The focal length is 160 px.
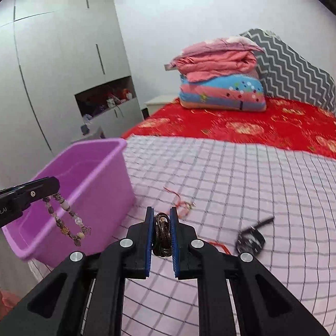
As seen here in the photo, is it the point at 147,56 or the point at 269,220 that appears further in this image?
the point at 147,56

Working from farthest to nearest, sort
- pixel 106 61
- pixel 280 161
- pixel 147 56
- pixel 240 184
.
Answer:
1. pixel 147 56
2. pixel 106 61
3. pixel 280 161
4. pixel 240 184

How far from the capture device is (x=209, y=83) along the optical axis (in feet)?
3.14

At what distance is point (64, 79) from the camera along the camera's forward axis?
1239 millimetres

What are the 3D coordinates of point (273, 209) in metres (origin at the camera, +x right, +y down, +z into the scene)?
(0.293, 0.110, 0.356)

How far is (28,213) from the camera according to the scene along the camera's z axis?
30.3cm

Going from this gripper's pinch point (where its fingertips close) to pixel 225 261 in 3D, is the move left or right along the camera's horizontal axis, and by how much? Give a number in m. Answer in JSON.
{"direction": "right", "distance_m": 0.034}

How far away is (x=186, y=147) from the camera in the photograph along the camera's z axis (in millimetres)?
679

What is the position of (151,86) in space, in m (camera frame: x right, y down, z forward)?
(-0.226, -1.201, 2.124)

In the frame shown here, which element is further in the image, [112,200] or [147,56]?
[147,56]

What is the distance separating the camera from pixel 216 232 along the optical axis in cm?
34.4

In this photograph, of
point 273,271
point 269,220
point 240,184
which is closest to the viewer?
point 273,271

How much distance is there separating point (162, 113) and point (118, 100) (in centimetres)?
123.9

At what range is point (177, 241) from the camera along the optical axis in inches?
3.10

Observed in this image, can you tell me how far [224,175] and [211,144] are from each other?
0.21 m

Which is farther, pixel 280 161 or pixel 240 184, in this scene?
pixel 280 161

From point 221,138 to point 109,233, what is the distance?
620mm

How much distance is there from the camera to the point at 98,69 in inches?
62.27

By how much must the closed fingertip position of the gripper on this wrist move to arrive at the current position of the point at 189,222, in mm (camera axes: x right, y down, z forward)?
(61, 94, 254)

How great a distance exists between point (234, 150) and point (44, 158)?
1.65m

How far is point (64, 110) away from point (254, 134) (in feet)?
5.65

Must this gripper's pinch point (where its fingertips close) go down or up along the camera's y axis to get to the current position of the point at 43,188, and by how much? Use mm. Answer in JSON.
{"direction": "up", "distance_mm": 24}

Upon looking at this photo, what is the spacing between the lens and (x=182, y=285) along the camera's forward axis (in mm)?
253

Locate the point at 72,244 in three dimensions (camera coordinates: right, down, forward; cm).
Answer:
(-18.3, 14.5, 23.9)

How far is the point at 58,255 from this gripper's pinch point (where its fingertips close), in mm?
237

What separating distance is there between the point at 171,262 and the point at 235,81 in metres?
1.07

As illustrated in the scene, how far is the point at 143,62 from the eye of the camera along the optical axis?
1907 mm
